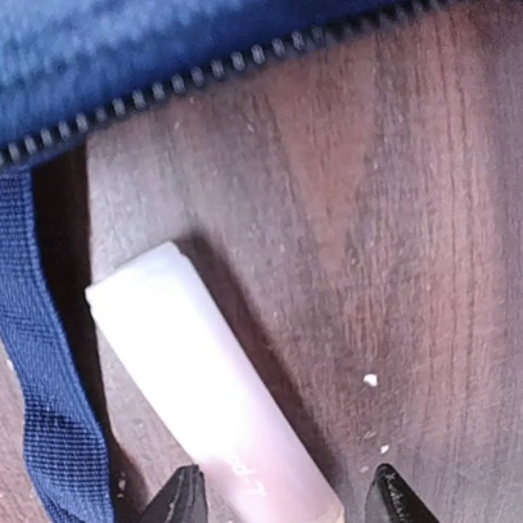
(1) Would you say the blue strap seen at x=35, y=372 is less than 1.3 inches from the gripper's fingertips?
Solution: No
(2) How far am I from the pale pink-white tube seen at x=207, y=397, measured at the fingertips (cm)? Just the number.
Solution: 3.0
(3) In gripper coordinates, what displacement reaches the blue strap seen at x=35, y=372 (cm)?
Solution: 6.3 left, 2.1 up, 1.3 forward
